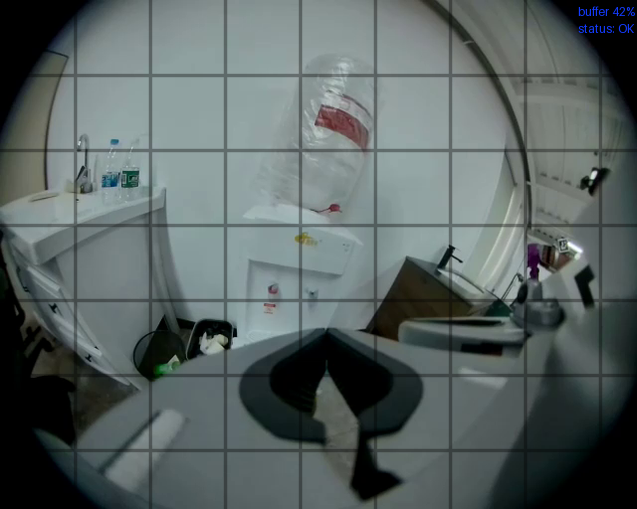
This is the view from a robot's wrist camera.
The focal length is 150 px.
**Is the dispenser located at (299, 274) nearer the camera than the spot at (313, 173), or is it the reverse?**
the spot at (313, 173)

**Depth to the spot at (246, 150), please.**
0.41 metres

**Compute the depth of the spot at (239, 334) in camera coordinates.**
0.41 metres

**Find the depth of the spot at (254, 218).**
0.29 metres

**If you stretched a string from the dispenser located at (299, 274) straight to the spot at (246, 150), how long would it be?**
0.45 metres

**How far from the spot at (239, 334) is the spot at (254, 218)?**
0.38 metres

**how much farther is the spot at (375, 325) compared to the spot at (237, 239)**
0.47 metres

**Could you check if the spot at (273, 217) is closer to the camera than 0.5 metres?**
yes

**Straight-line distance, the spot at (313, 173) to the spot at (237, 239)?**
0.39 metres

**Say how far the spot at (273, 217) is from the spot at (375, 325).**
1.05 metres

